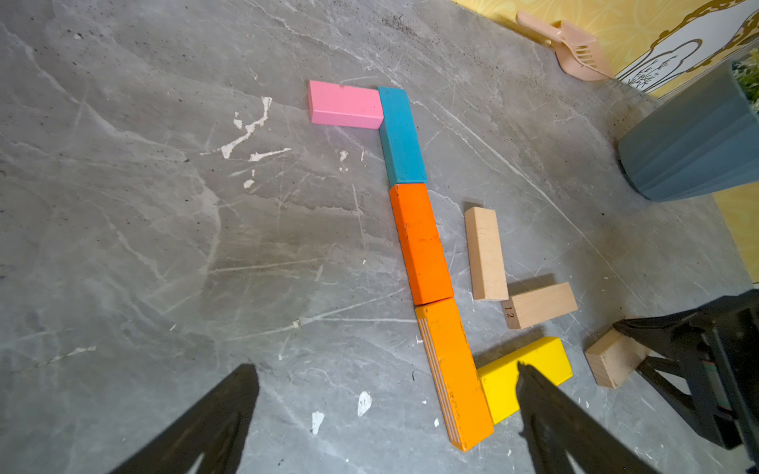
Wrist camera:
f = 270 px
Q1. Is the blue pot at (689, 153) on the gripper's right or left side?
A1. right

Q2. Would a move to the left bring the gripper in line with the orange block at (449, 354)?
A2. no

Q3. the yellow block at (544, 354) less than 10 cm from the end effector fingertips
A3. no

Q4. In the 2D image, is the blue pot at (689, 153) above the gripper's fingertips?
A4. yes

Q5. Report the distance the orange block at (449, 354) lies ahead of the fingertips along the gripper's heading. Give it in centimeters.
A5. about 7 cm

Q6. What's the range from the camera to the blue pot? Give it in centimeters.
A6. about 31 cm

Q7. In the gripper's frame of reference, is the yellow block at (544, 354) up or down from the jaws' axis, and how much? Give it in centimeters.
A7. 9 cm down

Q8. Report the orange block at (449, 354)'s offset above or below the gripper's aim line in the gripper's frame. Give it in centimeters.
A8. 7 cm down

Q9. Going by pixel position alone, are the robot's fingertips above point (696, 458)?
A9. yes

